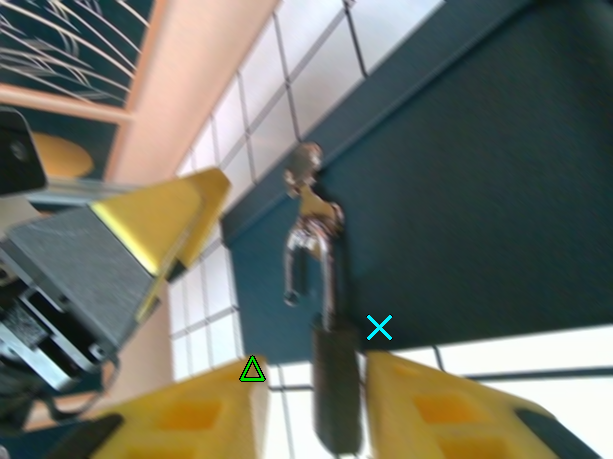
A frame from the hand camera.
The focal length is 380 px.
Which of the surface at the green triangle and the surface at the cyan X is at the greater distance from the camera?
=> The surface at the cyan X
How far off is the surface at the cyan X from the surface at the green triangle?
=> 4.0 centimetres
